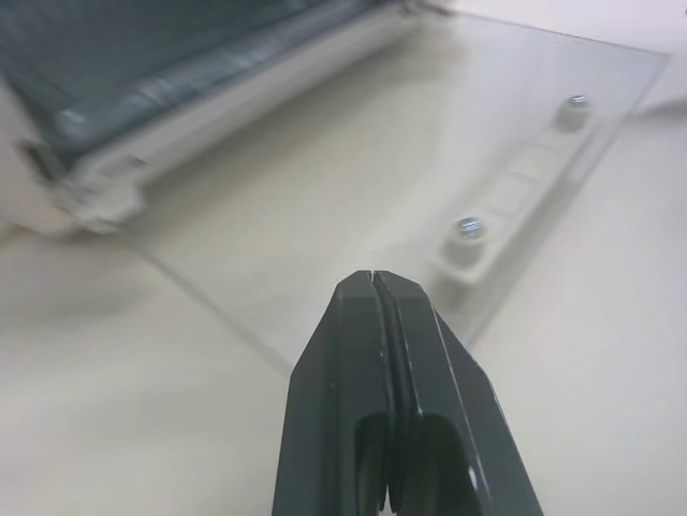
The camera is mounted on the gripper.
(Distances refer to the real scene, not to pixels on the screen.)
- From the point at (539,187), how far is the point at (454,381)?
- 14.2 centimetres.
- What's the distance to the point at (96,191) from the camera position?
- 16.2 centimetres.
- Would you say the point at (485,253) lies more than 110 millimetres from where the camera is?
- Yes.
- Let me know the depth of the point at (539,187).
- 17.8 centimetres.
